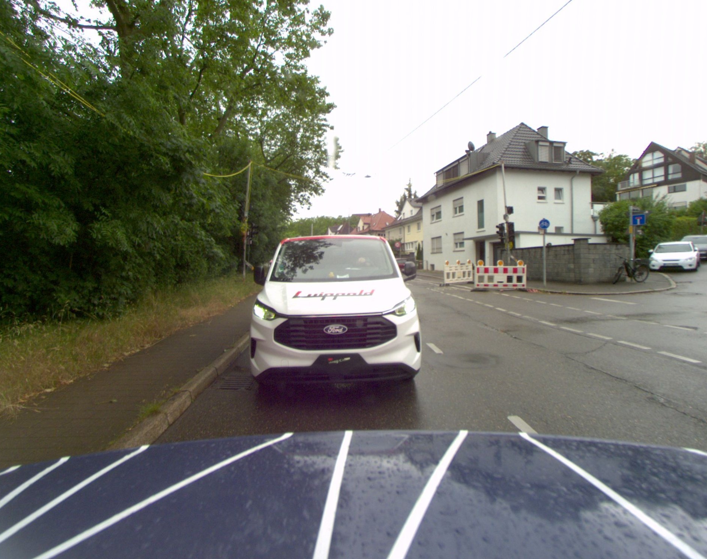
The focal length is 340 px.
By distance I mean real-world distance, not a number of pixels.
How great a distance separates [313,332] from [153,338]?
421 cm

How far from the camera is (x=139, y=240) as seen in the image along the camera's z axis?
18.5 feet

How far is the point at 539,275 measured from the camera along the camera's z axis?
667 inches

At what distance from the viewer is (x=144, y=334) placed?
236 inches

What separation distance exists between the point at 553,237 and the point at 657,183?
1824 inches

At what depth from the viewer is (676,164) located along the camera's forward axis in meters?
50.5

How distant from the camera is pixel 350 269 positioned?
5528 millimetres

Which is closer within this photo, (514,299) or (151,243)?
(151,243)

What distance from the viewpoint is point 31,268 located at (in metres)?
5.71

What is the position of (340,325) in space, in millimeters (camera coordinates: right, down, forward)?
(-133, 456, 3435)

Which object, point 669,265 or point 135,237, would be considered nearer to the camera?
point 135,237

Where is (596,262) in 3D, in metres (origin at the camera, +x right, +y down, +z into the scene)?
(10.15, -0.71, 14.32)

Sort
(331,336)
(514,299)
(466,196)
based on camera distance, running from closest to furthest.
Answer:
(331,336), (514,299), (466,196)

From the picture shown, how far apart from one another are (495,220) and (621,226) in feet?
23.5

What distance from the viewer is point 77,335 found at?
619cm

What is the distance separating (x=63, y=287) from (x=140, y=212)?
6.26 ft

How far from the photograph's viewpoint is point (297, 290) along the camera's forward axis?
413 centimetres

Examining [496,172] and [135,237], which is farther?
[496,172]

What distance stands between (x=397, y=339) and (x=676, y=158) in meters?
66.9

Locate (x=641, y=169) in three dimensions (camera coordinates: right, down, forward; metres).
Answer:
(45.03, -17.18, 52.86)

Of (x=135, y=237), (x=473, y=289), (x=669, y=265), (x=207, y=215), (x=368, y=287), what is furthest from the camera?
(x=669, y=265)

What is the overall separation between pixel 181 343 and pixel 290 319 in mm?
4031

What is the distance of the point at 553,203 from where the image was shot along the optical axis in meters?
24.6
